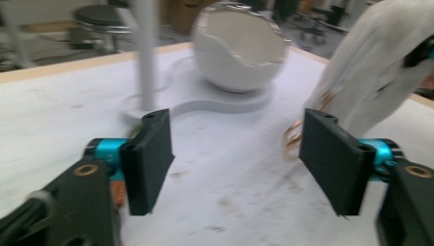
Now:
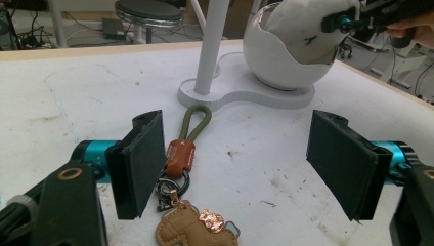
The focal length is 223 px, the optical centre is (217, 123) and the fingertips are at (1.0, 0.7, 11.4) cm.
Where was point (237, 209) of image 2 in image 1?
[180, 240]
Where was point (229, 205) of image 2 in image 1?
[171, 237]
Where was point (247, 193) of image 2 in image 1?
[191, 219]
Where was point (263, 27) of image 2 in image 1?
[209, 29]
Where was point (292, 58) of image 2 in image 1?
[238, 61]
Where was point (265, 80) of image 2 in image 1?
[219, 85]
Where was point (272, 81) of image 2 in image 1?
[226, 85]
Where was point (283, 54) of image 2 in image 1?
[229, 57]
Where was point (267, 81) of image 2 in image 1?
[221, 86]
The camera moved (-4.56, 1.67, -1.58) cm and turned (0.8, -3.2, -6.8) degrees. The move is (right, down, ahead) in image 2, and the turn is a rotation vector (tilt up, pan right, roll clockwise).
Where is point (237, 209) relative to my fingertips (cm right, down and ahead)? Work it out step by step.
Match in image 1: (180, 240)
Lens distortion: small
Corrected for the turn = (180, 240) rotated by (-0.8, 3.2, 6.8) degrees = (179, 238)
Shift in x = 179 - 237 = -58 px
Pixels from centre = 179 - 217 = -38 px
Depth = (focal length · move right - pixels from centre · move ahead) / shift = (223 · (-4.56) - (-38) · (-1.58)) / (-58) = (-1016.88 - 60.04) / (-58) = -1076.92 / (-58) = 18.6 cm
Right of the camera = (x - centre x) · depth / focal length = (237 - 217) · 18.6 / 223 = 1.7 cm
Down from the camera = (y - centre y) · depth / focal length = (209 - 123) · 18.6 / 223 = 7.2 cm
Offset = (right, down, depth) - fingertips = (1.7, 7.2, 18.6) - (1.0, 0.7, 11.4) = (0.7, 6.5, 7.2) cm
If I closed now, would that point be between the fingertips? no
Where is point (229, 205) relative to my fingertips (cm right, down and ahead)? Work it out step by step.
Match in image 1: (171, 237)
Lens distortion: small
Corrected for the turn = (171, 237) rotated by (-0.8, 3.2, 6.8) degrees = (170, 234)
Shift in x = 170 - 229 = -59 px
Pixels from centre = 170 - 217 = -47 px
Depth = (focal length · move right - pixels from centre · move ahead) / shift = (223 · (-4.56) - (-47) · (-1.58)) / (-59) = (-1016.88 - 74.26) / (-59) = -1091.14 / (-59) = 18.5 cm
Right of the camera = (x - centre x) · depth / focal length = (229 - 217) · 18.5 / 223 = 1.0 cm
Down from the camera = (y - centre y) · depth / focal length = (205 - 123) · 18.5 / 223 = 6.8 cm
Offset = (right, down, depth) - fingertips = (1.0, 6.8, 18.5) - (1.0, 0.7, 11.4) = (0.0, 6.1, 7.1) cm
If I closed now, would that point be between the fingertips? no
